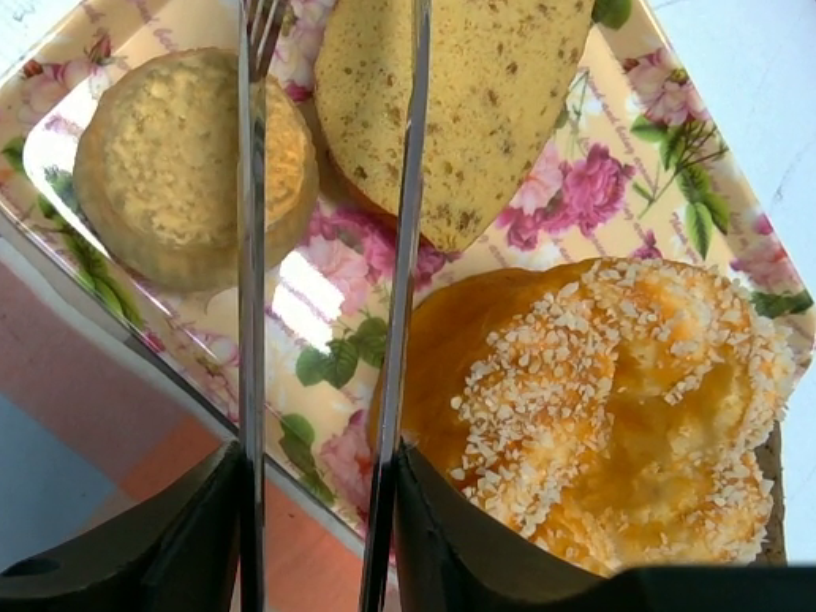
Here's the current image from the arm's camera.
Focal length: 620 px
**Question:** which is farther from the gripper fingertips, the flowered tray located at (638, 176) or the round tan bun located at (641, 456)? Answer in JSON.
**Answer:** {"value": "flowered tray"}

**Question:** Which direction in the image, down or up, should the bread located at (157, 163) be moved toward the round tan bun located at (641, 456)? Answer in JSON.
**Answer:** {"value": "down"}

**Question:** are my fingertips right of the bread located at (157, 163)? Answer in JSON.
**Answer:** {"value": true}

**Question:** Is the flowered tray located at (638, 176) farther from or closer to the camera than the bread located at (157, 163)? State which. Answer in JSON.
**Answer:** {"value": "farther"}

